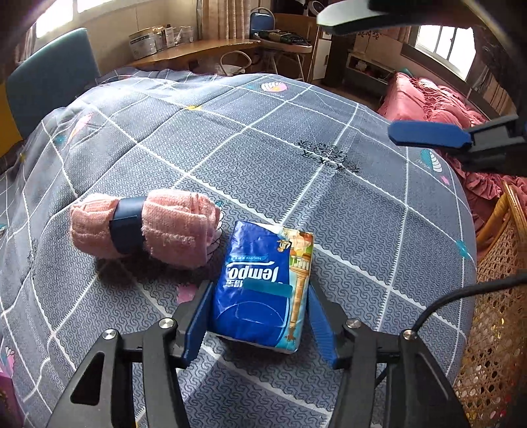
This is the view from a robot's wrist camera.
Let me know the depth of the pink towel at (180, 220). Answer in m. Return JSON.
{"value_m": 0.119}

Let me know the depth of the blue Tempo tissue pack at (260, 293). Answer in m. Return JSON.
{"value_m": 0.102}

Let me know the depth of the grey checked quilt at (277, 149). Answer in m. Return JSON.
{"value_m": 0.216}

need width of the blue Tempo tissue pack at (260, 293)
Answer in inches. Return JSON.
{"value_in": 1.9}

